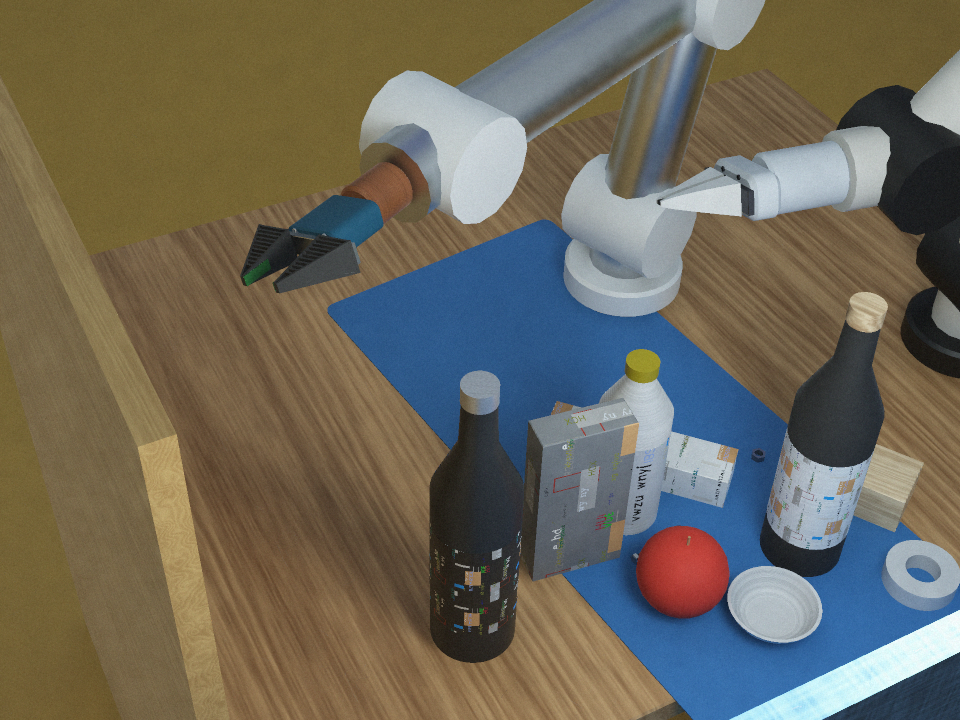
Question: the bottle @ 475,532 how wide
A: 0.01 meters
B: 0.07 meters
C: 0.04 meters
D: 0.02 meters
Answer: B

